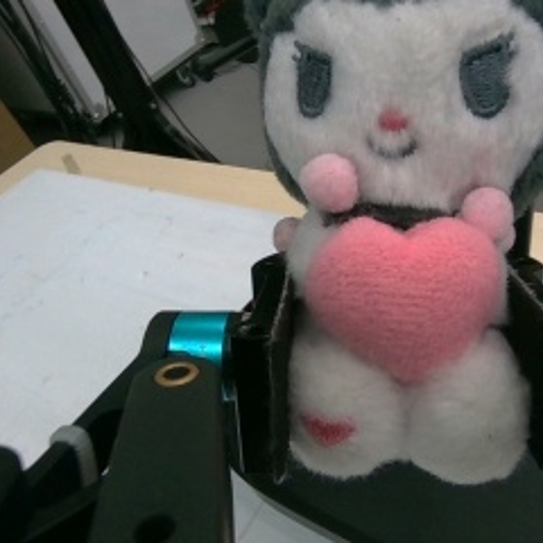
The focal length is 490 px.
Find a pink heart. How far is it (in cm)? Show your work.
Pixel: (403, 288)
Edges: (339, 230), (475, 338)
Size in the image = √((475 - 339)² + (338 - 230)²) = 174 px
Actual size ≈ 2.8 cm
Distance from the camera = focal length × actual size / size in the image = 490 × 2.8 / 174 = 7.9 cm
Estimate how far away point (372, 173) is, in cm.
8.1
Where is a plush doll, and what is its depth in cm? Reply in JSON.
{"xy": [424, 89], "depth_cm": 7.4}
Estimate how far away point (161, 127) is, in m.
1.37
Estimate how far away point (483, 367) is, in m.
0.08
